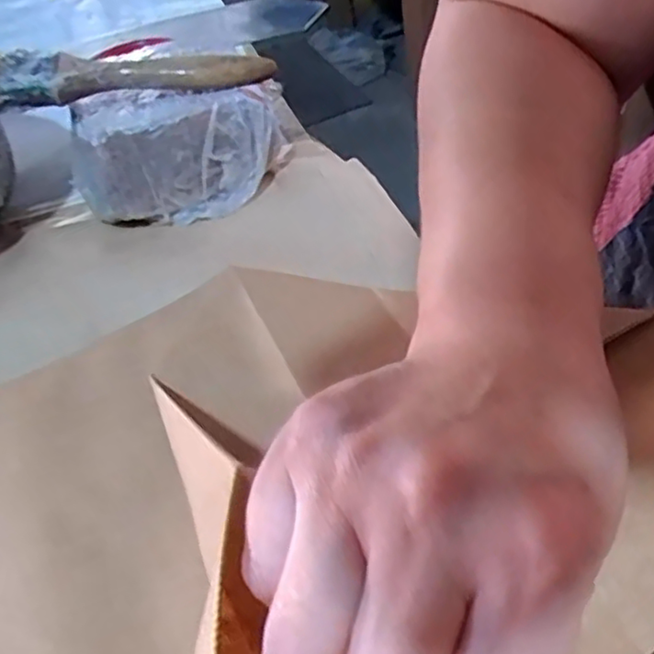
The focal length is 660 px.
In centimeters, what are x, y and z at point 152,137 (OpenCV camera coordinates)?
(-9.9, -10.8, 39.6)

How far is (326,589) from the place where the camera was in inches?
4.97

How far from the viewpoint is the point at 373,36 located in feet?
7.341

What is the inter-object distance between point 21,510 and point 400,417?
0.606ft

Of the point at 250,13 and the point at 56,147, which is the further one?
the point at 250,13

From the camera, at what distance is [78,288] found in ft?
1.273

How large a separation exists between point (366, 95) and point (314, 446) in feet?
6.325

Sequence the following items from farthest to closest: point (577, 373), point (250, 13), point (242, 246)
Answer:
point (250, 13) > point (242, 246) > point (577, 373)

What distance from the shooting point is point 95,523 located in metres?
0.250

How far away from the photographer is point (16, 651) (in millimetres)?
225

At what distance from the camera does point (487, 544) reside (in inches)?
4.60

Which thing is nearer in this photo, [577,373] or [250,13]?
[577,373]

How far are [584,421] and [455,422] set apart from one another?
3.2 centimetres

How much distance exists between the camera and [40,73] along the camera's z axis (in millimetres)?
400

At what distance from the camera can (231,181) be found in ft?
1.389

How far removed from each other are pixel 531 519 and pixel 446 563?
0.058ft

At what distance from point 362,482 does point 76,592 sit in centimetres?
15.0

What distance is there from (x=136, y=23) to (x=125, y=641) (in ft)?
2.151

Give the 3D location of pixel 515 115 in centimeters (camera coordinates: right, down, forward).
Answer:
(7.0, -7.8, 24.1)

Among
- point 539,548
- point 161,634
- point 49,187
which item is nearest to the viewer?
point 539,548

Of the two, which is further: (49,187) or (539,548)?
(49,187)

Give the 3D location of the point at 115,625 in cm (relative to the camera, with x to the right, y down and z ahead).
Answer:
(-6.9, 9.8, 22.2)

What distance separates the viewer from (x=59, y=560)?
242 mm
